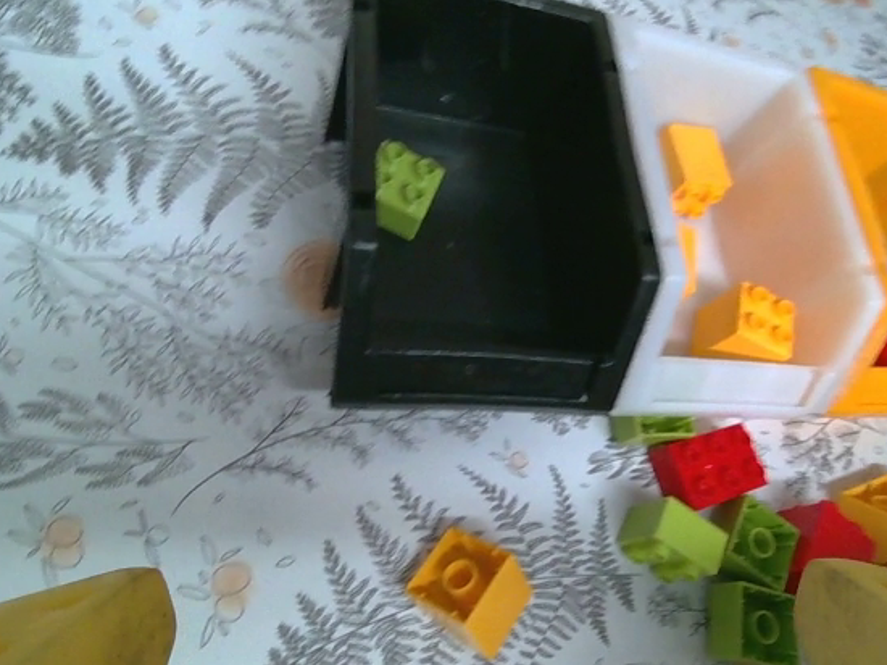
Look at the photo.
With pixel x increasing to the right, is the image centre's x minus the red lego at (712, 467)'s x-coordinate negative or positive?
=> negative
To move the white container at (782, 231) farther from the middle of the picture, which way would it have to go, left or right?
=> right
